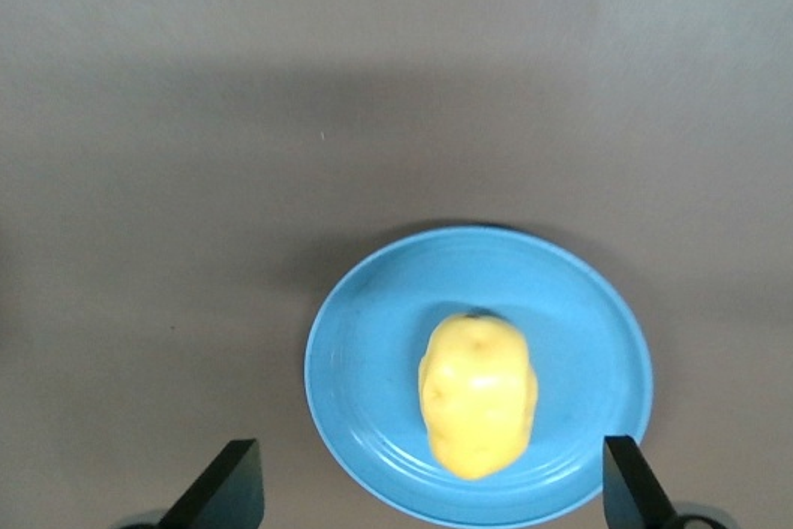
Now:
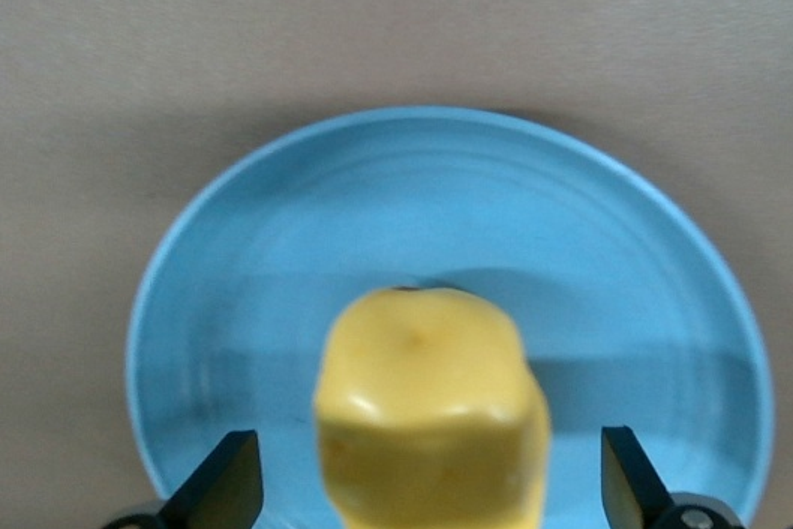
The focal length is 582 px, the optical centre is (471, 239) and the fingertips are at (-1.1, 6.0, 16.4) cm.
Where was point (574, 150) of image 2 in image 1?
[560, 253]
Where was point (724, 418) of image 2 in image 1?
[629, 395]
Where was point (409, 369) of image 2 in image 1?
[475, 359]
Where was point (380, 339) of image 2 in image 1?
[460, 343]
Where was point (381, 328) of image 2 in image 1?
[460, 338]
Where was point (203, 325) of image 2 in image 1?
[345, 323]
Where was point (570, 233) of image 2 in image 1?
[554, 289]
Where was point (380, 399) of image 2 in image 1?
[461, 373]
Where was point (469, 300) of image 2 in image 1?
[503, 324]
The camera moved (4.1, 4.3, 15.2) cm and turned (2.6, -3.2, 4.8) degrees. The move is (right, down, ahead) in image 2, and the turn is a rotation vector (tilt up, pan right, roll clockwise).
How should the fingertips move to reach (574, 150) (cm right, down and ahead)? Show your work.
Same point in image 1: (560, 253)
Lens distortion: small
Corrected for the turn = (560, 253) rotated by (-2.6, 3.2, -4.8) degrees = (596, 271)
Parallax in y = 271 − 150 = 121 px
Pixels from centre = 271 − 239 = 32 px
Depth = (focal length × move down − pixels from centre × move ahead) / parallax = (582 × 4.3 − 32 × 15.2) / 121 = (2502.6 − 486.4) / 121 = 2016.2 / 121 = 16.7 cm
Right of the camera = (x − centre x) × depth / focal length = (574 − 471) × 16.7 / 582 = 3.0 cm
Down from the camera = (y − centre y) × depth / focal length = (150 − 239) × 16.7 / 582 = -2.6 cm
Offset = (right, down, depth) − fingertips = (3.0, -2.6, 16.7) − (-1.1, 6.0, 16.4) = (4.1, -8.6, 0.3) cm
If I closed now, would that point be between the fingertips? no
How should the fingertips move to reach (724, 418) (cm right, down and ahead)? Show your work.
Same point in image 1: (629, 395)
Lens distortion: small
Corrected for the turn = (629, 395) rotated by (-2.6, 3.2, -4.8) degrees = (681, 411)
Parallax in x = 681 − 724 = -43 px
Pixels from centre = 681 − 471 = 210 px
Depth = (focal length × move right − pixels from centre × move ahead) / parallax = (582 × 4.1 − 210 × 15.2) / (-43) = (2386.2 − 3192) / (-43) = -805.8 / (-43) = 18.7 cm
Right of the camera = (x − centre x) × depth / focal length = (724 − 471) × 18.7 / 582 = 8.1 cm
Down from the camera = (y − centre y) × depth / focal length = (418 − 239) × 18.7 / 582 = 5.8 cm
Offset = (right, down, depth) − fingertips = (8.1, 5.8, 18.7) − (-1.1, 6.0, 16.4) = (9.2, -0.2, 2.3) cm
If I closed now, would that point be between the fingertips? no
